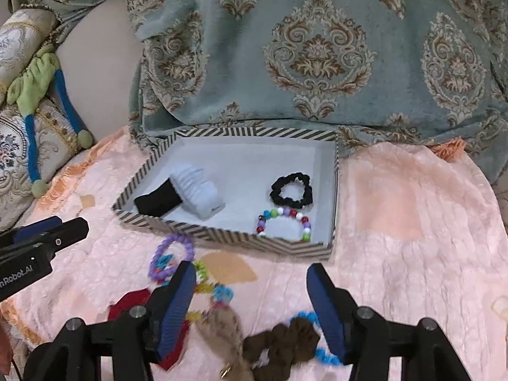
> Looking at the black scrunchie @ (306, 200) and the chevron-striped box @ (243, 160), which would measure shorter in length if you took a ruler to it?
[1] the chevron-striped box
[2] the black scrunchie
2
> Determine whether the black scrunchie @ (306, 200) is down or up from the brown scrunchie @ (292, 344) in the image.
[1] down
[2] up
2
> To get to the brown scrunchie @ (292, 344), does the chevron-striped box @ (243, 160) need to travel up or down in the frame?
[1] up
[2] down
2
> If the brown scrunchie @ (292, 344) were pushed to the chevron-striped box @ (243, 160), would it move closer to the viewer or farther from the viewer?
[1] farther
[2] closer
1
